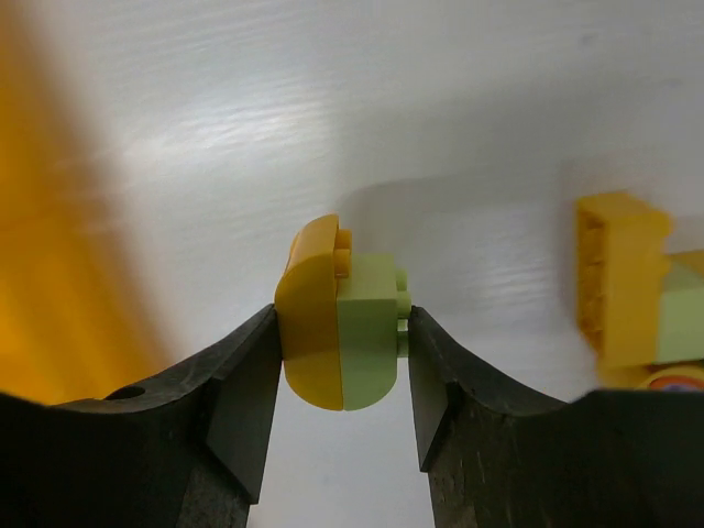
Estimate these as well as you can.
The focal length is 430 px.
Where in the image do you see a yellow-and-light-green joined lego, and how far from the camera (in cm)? (x=341, y=330), 13.4 centimeters
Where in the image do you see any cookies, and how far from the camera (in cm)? not in this picture
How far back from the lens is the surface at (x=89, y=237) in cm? 19.4 centimeters
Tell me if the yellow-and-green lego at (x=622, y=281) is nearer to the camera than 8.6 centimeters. no
